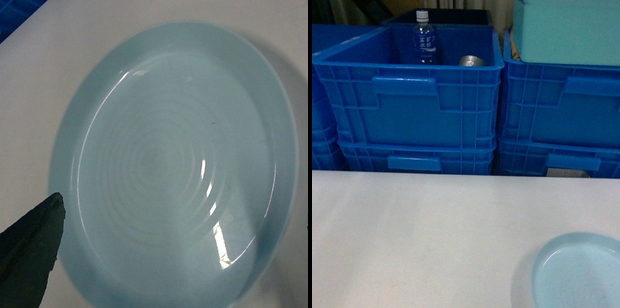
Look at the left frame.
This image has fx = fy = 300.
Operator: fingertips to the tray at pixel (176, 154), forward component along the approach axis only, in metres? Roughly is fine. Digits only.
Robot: 0.08
